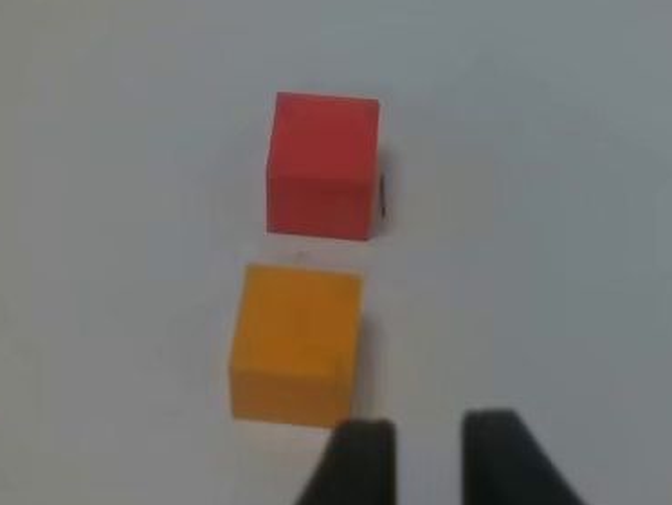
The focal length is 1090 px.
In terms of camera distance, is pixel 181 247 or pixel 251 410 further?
pixel 181 247

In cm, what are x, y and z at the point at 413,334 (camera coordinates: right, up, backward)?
(2.9, -3.1, -41.3)

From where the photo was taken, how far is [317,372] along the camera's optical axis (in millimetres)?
360

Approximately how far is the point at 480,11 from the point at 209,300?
0.203m

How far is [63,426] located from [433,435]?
0.127m

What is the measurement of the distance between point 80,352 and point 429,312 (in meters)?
0.129

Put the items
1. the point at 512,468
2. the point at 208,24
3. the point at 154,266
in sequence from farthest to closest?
the point at 208,24, the point at 154,266, the point at 512,468

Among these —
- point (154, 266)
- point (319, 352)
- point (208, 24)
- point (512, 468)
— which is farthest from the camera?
point (208, 24)

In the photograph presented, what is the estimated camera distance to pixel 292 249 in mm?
433

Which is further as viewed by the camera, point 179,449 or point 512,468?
point 179,449

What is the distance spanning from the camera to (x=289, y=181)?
40.5cm

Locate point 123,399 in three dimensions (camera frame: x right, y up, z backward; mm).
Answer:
(-74, -51, -392)

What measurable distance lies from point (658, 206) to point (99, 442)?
0.790 feet

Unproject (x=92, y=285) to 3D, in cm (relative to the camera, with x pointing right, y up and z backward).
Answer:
(-9.1, -1.2, -41.9)

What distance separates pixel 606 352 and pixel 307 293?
12.0 cm

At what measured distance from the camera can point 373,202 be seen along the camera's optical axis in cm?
41.7

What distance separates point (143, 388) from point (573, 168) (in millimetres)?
201

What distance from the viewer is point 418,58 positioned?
49.8 centimetres

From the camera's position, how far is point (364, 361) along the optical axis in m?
0.405

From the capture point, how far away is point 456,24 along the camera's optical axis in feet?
1.682

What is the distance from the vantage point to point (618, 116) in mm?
482

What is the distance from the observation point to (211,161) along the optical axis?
1.501 feet

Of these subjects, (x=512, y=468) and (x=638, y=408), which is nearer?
(x=512, y=468)
